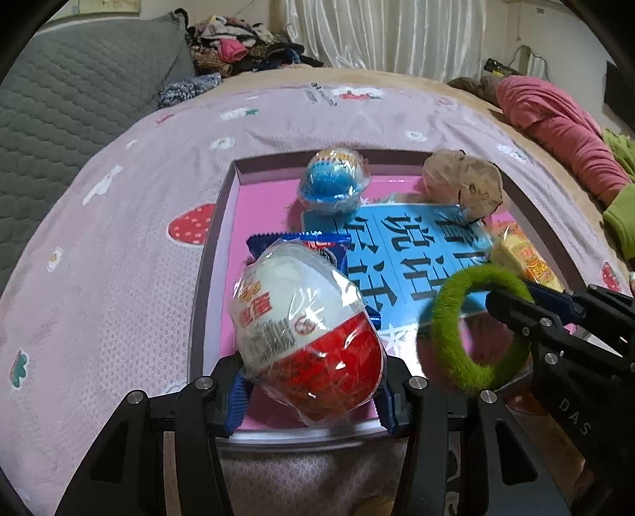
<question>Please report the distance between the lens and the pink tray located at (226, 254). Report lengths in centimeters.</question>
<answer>About 17.0 cm from the camera.</answer>
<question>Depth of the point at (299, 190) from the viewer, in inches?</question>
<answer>7.1 in, roughly.</answer>
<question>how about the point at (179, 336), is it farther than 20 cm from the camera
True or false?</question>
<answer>False</answer>
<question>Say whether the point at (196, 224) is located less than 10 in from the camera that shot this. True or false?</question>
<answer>True</answer>
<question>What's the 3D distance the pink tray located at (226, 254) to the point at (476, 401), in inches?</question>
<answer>~6.7 in</answer>
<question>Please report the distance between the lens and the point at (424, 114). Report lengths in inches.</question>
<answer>Close to 14.6 in.</answer>
